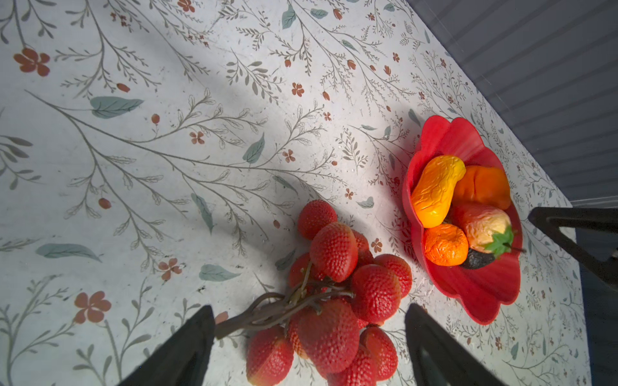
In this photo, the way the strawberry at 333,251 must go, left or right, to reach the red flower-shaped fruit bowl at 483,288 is right.
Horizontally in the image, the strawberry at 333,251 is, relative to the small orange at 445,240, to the left.
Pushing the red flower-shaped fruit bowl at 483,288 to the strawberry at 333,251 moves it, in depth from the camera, closer
